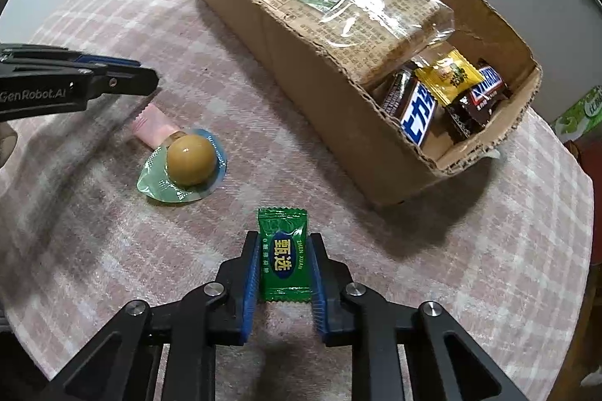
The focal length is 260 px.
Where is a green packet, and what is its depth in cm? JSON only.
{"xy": [284, 275], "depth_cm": 11.5}
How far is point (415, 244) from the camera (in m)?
0.124
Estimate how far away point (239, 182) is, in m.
0.136
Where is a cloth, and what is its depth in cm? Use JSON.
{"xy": [495, 243], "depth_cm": 12.0}
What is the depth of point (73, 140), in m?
0.146
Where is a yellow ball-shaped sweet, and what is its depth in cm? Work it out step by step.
Pixel: (190, 157)
Edges: (184, 135), (197, 184)
Apparent span = sqrt((197 - 184)^2 + (184 - 135)^2) = 51 px
Real span: about 2.6 cm
Depth = focal length * real span / apparent span = 260 * 2.6 / 51 = 13.3 cm
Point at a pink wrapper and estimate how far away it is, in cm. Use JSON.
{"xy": [150, 127], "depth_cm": 13.9}
